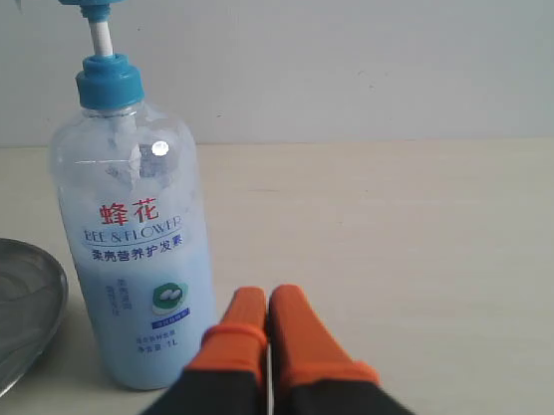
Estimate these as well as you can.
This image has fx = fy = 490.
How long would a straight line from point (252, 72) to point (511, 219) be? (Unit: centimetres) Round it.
Approx. 36 centimetres
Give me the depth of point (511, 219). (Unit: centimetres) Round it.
Approx. 52 centimetres
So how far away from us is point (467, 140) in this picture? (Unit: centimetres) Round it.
Approx. 69 centimetres
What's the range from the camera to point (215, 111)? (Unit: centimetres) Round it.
Approx. 69 centimetres
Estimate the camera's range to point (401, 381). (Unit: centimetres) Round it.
Approx. 35 centimetres
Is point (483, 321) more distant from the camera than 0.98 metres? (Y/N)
N
